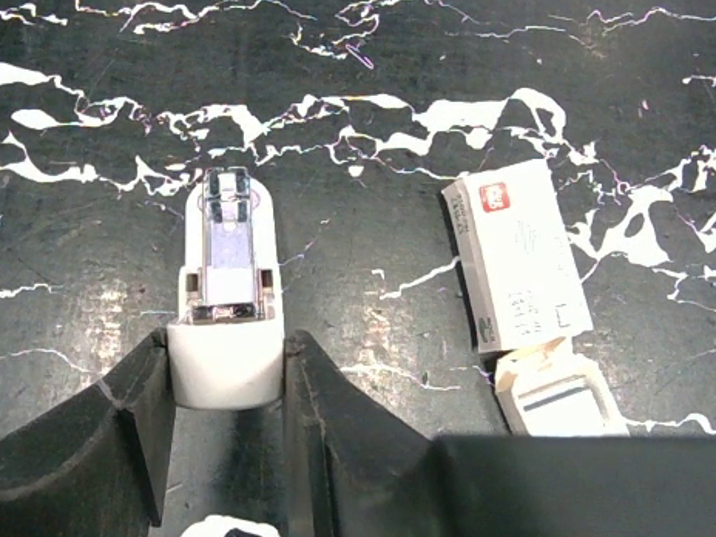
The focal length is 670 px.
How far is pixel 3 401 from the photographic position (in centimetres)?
20.0

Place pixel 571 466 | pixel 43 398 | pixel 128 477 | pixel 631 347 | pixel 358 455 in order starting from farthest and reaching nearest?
pixel 631 347 → pixel 43 398 → pixel 128 477 → pixel 358 455 → pixel 571 466

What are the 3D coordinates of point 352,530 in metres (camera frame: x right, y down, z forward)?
(-0.001, 0.024, 0.062)

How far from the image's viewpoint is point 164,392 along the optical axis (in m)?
0.13

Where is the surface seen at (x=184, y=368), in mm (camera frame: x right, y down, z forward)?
(-35, 20, 132)

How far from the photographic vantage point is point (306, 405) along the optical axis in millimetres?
104

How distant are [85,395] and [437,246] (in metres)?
0.15

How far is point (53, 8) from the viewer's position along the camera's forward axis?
0.22 meters

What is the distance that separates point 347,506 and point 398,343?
157 mm

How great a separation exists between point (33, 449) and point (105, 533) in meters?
0.02

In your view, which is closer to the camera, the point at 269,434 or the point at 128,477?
the point at 128,477

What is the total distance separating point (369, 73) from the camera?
23.3 centimetres

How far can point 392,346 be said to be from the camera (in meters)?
0.22

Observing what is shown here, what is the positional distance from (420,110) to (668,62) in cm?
9.0

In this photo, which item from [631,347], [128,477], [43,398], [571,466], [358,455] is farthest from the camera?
[631,347]

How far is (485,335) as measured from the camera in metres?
0.22

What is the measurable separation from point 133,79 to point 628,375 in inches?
7.54

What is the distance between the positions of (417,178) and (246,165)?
0.189 feet

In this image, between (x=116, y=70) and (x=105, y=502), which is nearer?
(x=105, y=502)

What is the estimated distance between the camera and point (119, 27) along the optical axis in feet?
0.73

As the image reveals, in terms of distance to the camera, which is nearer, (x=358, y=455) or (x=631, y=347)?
(x=358, y=455)

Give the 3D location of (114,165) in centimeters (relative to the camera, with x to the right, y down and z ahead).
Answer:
(-8.2, -3.5, 21.6)

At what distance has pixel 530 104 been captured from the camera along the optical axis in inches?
9.43
